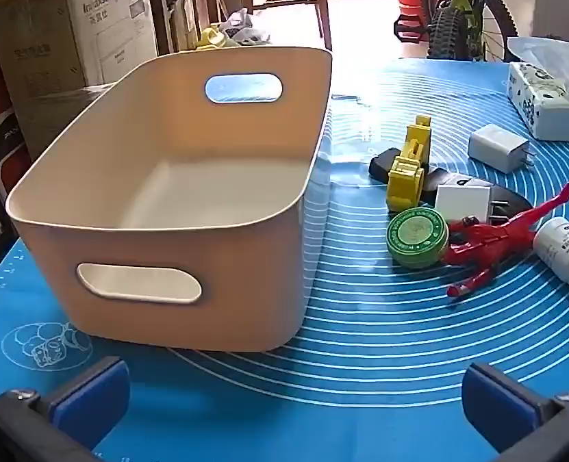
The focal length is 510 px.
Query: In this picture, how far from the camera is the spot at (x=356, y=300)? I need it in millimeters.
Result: Roughly 374 mm.
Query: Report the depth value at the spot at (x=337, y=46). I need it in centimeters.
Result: It's 229.6 cm away.
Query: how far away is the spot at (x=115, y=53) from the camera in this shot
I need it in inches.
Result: The camera is 45.4 in from the spot at (x=115, y=53).
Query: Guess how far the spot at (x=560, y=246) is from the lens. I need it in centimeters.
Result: Its depth is about 35.1 cm.
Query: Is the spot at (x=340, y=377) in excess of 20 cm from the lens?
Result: yes
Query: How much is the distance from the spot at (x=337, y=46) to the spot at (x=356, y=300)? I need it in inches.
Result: About 84.3 in, straight-line.
